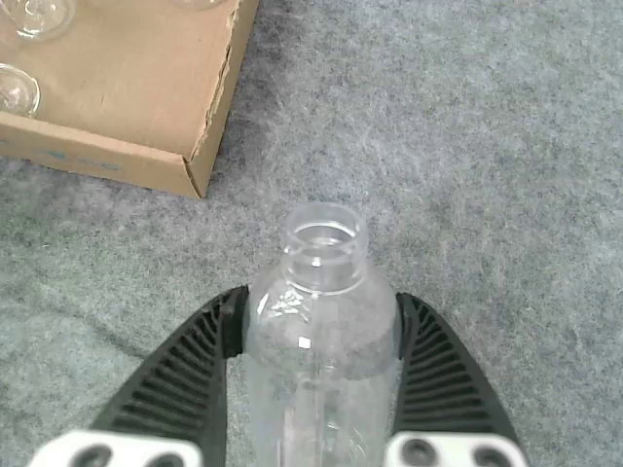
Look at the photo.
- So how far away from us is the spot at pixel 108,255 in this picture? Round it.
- 21 cm.
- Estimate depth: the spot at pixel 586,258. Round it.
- 24 cm.
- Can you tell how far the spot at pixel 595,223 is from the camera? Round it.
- 25 cm.
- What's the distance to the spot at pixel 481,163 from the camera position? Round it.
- 25 cm.
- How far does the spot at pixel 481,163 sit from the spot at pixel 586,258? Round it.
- 8 cm.
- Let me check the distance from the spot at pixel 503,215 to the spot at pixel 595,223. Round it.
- 5 cm.
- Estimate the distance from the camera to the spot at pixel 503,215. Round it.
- 24 cm.
